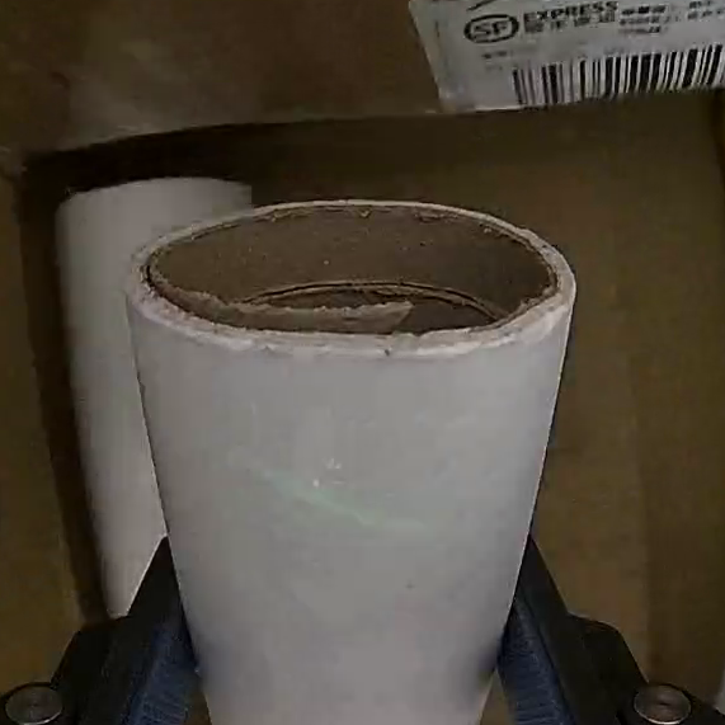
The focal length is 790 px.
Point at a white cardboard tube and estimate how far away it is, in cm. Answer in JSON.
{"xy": [344, 481], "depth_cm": 7.1}
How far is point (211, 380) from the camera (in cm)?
7.1
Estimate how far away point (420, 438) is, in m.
0.070
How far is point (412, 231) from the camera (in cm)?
9.8
